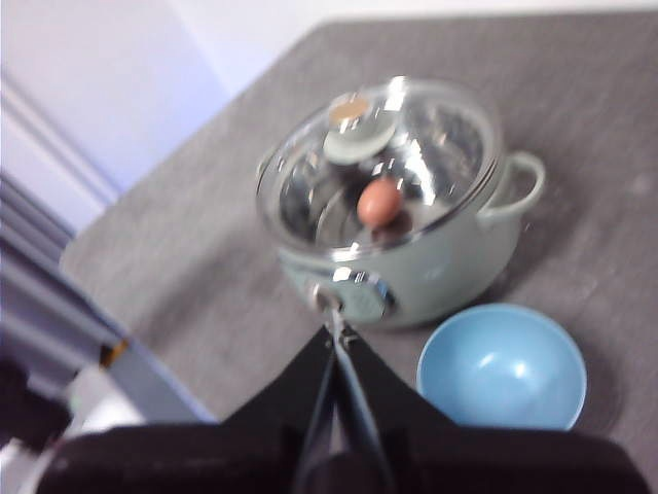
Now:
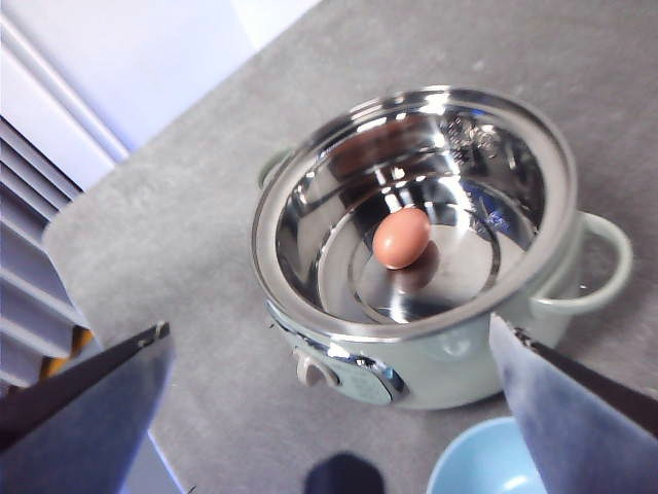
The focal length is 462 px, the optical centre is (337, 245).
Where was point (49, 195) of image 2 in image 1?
[43, 243]
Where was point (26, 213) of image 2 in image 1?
[23, 262]
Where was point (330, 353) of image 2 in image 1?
[334, 278]
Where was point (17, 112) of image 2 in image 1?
[16, 167]
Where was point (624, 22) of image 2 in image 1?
[541, 36]
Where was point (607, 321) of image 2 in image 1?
[546, 248]
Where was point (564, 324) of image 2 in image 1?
[510, 245]
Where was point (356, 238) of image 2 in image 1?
[344, 210]
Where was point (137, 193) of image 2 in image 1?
[144, 214]
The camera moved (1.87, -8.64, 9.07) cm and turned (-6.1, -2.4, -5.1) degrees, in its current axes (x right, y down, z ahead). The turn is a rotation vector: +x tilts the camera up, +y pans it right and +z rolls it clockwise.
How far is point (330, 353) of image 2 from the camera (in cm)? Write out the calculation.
Same point in image 1: (334, 278)
Lens distortion: small
With the camera's turn undone = (334, 278) rotated by (6.1, 2.4, 5.1) degrees = (353, 229)
Parallax in y = 229 − 353 = -124 px
Pixels from centre = 229 − 245 = -16 px
Depth = (focal length × move down − pixels from centre × move ahead) / parallax = (462 × (-8.64) − (-16) × 9.07) / (-124) = (-3991.68 − (-145.12)) / (-124) = -3846.56 / (-124) = 31.0 cm
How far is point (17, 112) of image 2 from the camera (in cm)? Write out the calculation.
Same point in image 1: (16, 167)
Lens distortion: small
With the camera's turn undone = (16, 167) rotated by (6.1, 2.4, 5.1) degrees = (46, 91)
Parallax in x = 46 − 17 = 29 px
Pixels from centre = 46 − 337 = -291 px
Depth = (focal length × move right − pixels from centre × move ahead) / parallax = (462 × 1.87 − (-291) × 9.07) / 29 = (863.94 − (-2639.37)) / 29 = 3503.31 / 29 = 120.8 cm
